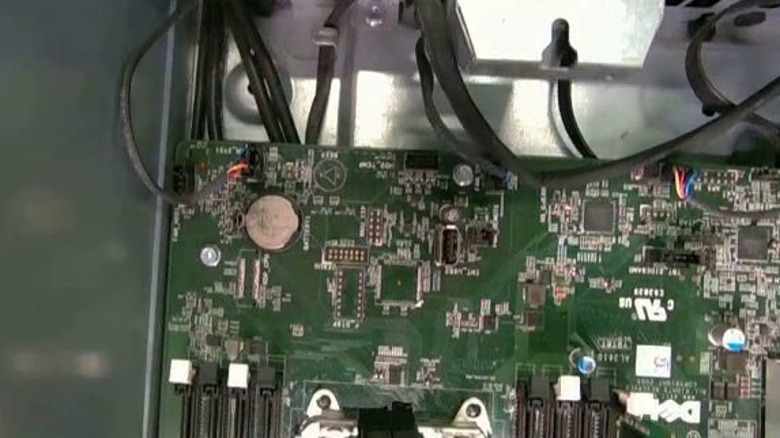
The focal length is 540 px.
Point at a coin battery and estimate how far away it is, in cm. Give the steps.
Position in the image: (271, 222)
Edges: (254, 200), (290, 242)
Span in pixels = √((290 - 254)² + (242 - 200)²) = 55 px
Physical span ≈ 2.1 cm
Depth = focal length · physical span / span in pixels = 540 · 2.1 / 55 = 20.6 cm
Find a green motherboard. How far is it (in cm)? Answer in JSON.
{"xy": [468, 301], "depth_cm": 20.3}
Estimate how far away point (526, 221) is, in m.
0.204
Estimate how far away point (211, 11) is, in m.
0.222
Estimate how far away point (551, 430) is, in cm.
19.7
